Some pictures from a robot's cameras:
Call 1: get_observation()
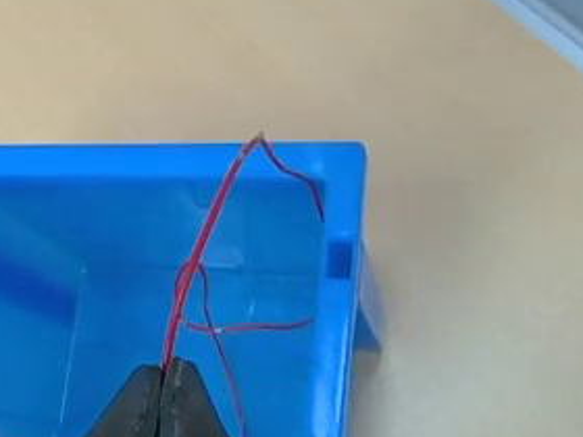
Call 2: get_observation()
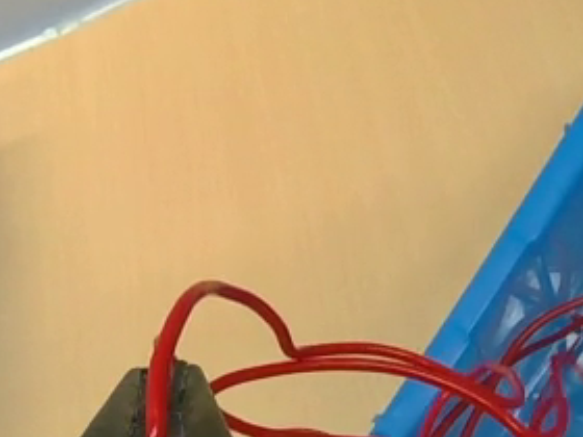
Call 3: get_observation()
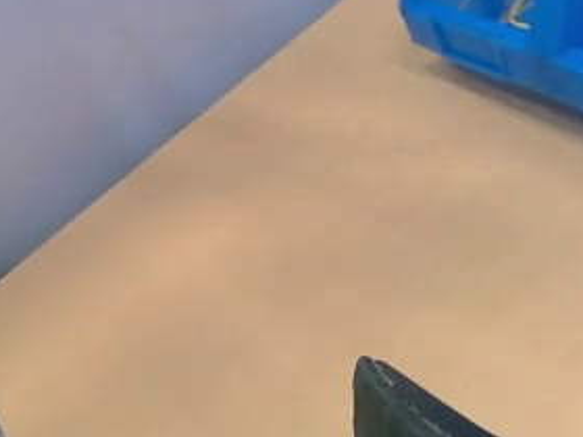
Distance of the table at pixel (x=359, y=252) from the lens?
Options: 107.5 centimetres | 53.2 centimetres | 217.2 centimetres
53.2 centimetres
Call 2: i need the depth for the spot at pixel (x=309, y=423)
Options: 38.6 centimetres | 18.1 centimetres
38.6 centimetres
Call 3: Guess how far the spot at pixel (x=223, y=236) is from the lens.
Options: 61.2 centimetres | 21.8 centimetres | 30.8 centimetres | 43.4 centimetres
61.2 centimetres
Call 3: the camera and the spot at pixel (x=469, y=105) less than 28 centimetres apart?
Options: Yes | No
No
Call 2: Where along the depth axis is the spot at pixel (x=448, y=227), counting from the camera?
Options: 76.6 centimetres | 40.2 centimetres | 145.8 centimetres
40.2 centimetres
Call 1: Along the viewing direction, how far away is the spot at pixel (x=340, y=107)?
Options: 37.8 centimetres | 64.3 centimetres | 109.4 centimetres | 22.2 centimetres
37.8 centimetres
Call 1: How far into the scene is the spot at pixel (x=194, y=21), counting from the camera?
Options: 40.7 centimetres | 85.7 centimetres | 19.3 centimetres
40.7 centimetres
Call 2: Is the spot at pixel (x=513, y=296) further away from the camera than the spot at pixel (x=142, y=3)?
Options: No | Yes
No
